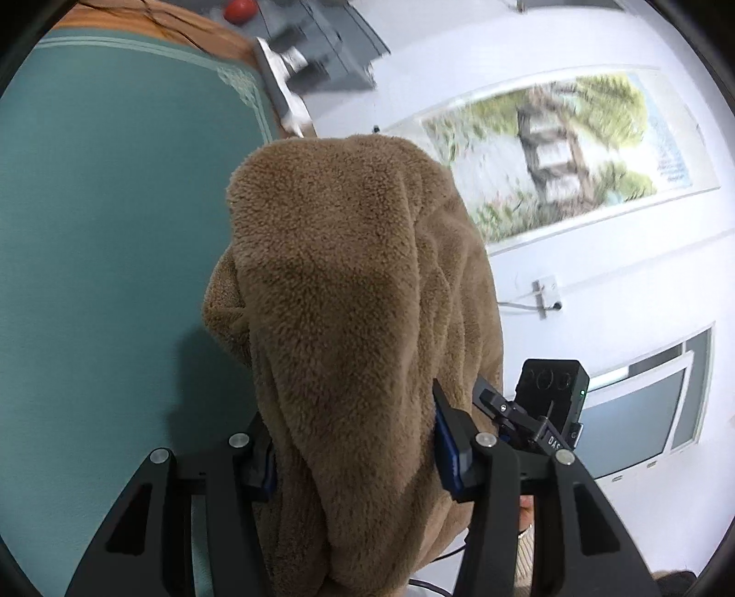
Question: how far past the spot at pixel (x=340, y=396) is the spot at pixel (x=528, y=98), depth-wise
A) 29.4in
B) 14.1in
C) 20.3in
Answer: A) 29.4in

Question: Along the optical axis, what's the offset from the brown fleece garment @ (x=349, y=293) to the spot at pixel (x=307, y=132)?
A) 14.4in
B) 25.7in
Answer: A) 14.4in

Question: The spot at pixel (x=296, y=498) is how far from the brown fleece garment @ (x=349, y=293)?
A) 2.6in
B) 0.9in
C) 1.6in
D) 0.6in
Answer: A) 2.6in

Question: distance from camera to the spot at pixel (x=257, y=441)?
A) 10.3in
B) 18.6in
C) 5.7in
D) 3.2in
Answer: D) 3.2in

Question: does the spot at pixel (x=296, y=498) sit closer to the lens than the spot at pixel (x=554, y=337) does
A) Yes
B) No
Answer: A) Yes

